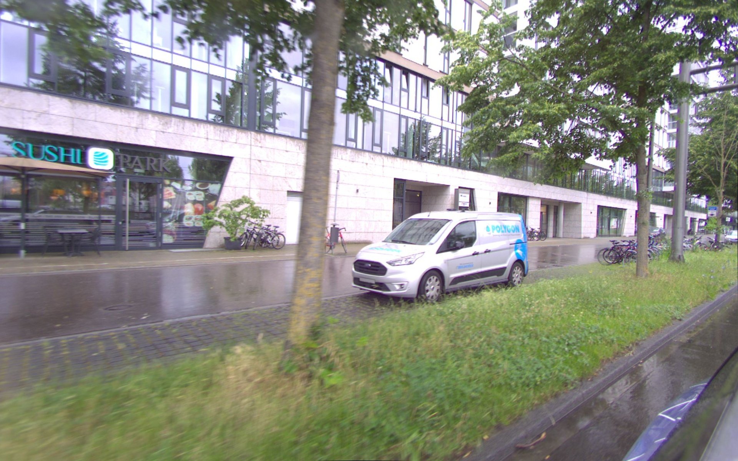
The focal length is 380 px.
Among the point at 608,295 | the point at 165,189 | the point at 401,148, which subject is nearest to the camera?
the point at 608,295

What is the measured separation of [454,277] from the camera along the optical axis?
7.55 meters

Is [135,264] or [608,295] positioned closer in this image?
[608,295]

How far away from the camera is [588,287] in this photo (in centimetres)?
647

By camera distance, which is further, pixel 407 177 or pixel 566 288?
pixel 407 177

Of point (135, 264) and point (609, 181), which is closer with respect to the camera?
point (135, 264)

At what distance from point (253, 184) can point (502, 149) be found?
33.9 feet

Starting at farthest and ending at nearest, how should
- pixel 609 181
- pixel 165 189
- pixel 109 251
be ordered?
pixel 609 181
pixel 165 189
pixel 109 251

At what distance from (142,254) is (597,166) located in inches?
1633

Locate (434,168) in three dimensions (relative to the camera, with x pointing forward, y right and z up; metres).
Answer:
(24.12, 4.46, 3.50)

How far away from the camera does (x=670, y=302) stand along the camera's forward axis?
6648 millimetres

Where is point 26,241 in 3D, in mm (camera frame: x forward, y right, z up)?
(11960, -10575, -475)

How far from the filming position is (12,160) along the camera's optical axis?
33.8 feet

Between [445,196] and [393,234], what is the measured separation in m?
17.8

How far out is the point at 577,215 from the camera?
39.9 meters

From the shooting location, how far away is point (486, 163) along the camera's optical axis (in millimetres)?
10851

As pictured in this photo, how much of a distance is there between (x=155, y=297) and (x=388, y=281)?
14.2ft

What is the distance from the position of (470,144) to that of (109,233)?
40.9 ft

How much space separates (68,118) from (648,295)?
1628 centimetres

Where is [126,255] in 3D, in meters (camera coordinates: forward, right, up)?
(12.30, -7.66, -0.91)

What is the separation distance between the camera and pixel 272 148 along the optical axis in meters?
17.0

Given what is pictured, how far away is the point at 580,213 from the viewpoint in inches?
1563

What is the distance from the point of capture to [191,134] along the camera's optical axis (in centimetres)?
1484
